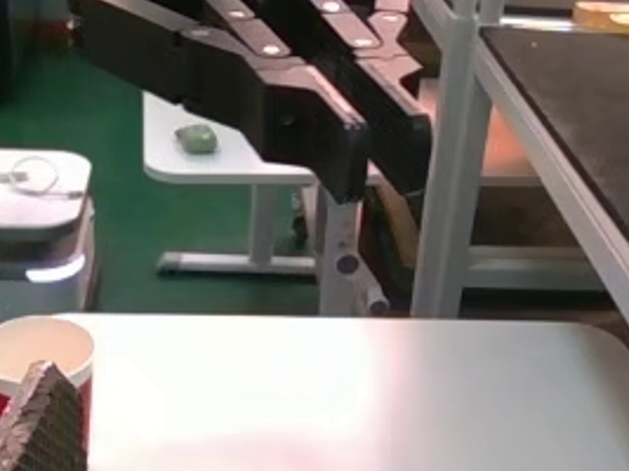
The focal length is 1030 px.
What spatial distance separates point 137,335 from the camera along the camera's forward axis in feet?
3.19

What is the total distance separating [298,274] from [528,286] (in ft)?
4.52

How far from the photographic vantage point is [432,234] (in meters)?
1.28

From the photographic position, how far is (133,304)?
8.266 feet

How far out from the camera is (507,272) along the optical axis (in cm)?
130.4

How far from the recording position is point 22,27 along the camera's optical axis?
402.3 cm

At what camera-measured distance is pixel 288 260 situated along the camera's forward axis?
2.65m

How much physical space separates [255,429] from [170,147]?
0.73 m

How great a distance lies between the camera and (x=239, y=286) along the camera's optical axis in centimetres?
261.5

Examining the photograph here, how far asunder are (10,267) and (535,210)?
4.644 feet

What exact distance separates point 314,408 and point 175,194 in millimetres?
2248

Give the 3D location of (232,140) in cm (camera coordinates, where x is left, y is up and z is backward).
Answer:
(12.0, 13.7, -153.7)

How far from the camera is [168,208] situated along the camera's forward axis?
2.98 m

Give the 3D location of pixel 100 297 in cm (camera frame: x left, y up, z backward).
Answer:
(52.8, -15.8, -255.0)

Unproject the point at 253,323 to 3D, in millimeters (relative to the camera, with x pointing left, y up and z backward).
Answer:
(59, -87, -999)

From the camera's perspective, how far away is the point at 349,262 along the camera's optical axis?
1.60 m

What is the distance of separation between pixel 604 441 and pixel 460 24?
0.53 metres

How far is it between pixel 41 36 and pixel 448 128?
127.25 inches
